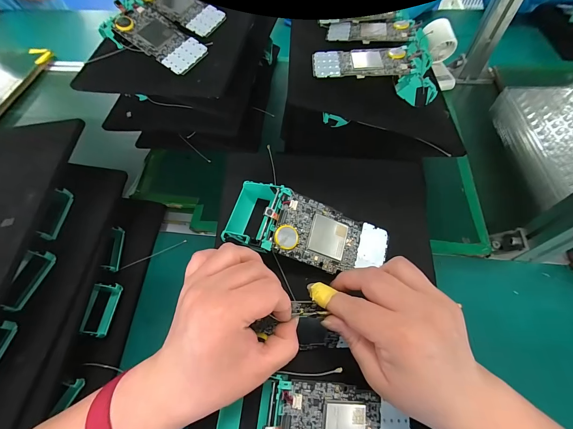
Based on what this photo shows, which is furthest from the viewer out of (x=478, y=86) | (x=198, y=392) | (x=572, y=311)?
(x=478, y=86)

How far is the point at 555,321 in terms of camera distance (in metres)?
0.381

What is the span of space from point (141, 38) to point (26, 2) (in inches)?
39.18

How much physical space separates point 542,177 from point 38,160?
697 millimetres

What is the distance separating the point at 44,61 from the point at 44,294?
0.741m

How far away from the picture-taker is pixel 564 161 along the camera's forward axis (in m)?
0.432

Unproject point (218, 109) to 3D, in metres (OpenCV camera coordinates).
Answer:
(-0.111, -0.171, 0.451)

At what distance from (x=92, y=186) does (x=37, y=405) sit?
262mm

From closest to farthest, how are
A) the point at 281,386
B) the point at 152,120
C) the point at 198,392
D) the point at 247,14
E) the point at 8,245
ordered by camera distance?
the point at 198,392 → the point at 281,386 → the point at 8,245 → the point at 247,14 → the point at 152,120

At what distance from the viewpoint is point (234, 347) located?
18.4cm

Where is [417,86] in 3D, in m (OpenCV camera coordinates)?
(0.180, -0.176, 0.381)

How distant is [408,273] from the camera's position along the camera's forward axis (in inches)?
8.25

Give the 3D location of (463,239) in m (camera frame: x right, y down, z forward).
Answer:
(0.276, 0.039, 0.433)

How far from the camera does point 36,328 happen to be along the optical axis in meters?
0.317

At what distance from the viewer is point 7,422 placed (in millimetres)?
278

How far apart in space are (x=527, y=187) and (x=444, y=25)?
14.20 inches

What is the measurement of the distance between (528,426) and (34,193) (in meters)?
0.485

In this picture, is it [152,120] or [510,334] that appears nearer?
[510,334]

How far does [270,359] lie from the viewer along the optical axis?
20.1 cm

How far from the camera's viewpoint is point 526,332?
395mm

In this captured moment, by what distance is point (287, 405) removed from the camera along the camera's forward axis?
0.220 metres

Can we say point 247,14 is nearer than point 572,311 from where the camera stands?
No

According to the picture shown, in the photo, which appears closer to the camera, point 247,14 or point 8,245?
point 8,245
